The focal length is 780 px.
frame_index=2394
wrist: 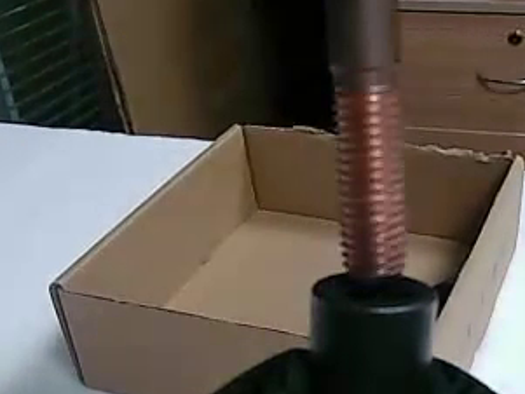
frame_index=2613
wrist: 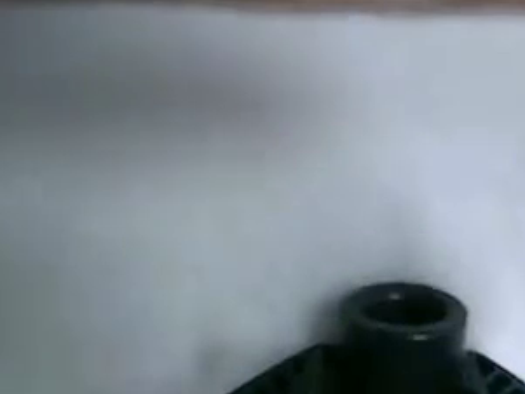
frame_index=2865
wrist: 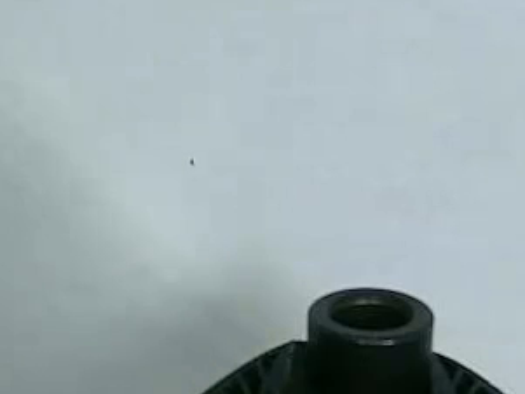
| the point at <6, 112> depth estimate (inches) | 7.0 |
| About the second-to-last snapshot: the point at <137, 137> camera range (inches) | 4.6 |
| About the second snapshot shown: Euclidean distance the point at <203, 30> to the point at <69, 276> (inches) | 1.7 |
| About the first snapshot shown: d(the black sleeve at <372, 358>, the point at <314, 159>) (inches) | 11.7 |
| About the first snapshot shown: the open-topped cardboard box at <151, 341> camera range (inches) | 11.9 |
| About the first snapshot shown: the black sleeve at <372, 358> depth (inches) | 4.7 |
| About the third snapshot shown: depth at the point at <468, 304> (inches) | 6.5 |
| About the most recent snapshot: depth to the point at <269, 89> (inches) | 6.6 |
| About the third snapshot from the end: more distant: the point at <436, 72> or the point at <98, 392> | point at <436, 72> |
